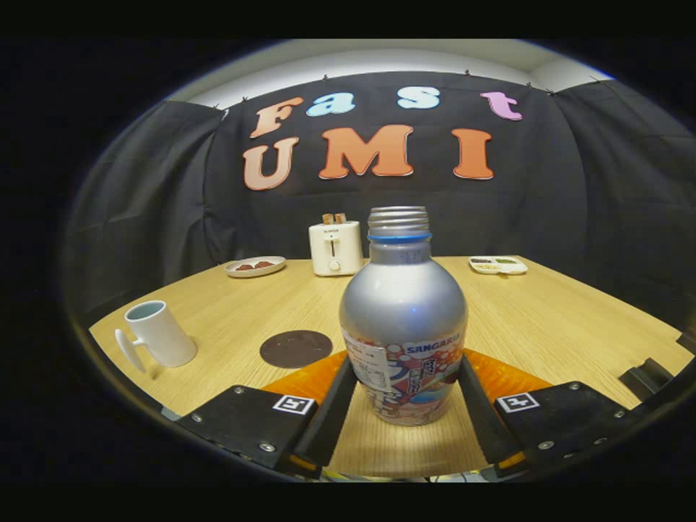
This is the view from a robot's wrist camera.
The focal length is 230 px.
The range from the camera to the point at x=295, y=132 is 91.7cm.
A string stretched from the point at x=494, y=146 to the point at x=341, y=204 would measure 70.6cm.
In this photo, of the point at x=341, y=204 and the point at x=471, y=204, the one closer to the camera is the point at x=471, y=204.
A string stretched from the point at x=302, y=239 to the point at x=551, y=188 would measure 111.2cm.
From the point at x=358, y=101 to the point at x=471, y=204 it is 73.9cm.
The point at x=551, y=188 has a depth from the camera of 64.1cm.
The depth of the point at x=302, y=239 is 101.8cm.
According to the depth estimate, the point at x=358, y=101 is 80.8cm from the camera.
